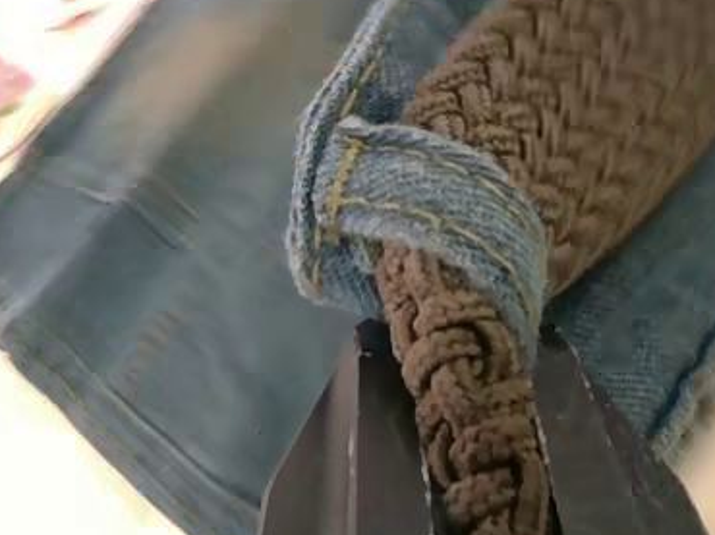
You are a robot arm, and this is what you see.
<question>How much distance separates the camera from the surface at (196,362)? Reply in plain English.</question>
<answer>Roughly 19.9 centimeters from the viewpoint.</answer>
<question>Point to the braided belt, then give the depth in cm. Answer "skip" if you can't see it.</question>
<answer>(636,68), 10.3 centimeters</answer>
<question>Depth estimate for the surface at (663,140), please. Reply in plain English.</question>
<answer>Maybe 10.8 centimeters.</answer>
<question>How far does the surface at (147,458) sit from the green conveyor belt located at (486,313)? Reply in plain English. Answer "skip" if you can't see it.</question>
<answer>skip</answer>
